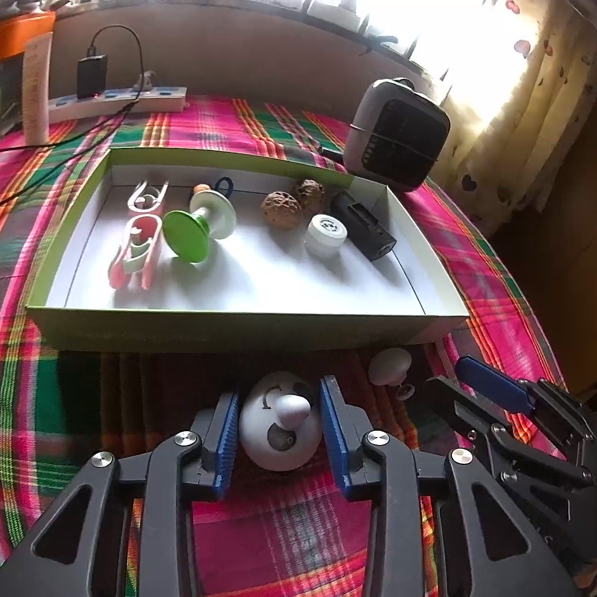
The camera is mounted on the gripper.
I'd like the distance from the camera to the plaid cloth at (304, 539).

Approximately 9.5 centimetres

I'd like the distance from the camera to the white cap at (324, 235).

Approximately 18.3 centimetres

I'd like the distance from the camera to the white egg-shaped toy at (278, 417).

Approximately 10.2 centimetres

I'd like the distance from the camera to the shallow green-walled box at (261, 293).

Approximately 16.2 centimetres

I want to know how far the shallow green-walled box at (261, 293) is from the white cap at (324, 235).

Approximately 6.1 centimetres

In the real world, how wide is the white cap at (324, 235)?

Approximately 2.6 centimetres

